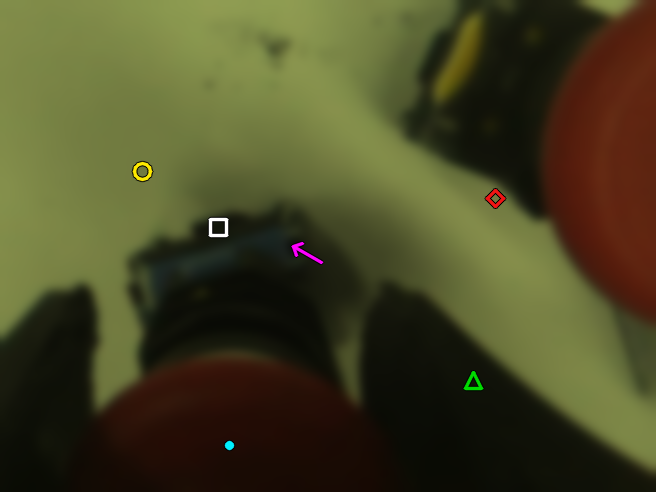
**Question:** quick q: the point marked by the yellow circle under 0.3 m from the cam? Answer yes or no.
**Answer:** Yes

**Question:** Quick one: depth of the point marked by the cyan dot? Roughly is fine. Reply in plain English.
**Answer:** Maybe 0.10 m.

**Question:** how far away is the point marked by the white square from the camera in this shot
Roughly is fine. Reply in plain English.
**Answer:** The depth is 0.16 m.

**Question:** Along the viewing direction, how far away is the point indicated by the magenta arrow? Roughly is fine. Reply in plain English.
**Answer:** 0.15 m or so.

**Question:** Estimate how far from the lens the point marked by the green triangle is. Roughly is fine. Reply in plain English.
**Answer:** The camera is 0.10 m from the point marked by the green triangle.

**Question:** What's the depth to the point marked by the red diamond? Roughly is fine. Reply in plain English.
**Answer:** Around 0.17 m.

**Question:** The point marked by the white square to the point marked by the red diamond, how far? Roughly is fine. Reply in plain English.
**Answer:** Close to 0.05 m.

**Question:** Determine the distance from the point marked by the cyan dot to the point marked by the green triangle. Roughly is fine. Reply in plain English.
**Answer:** That's roughly 0.03 m.

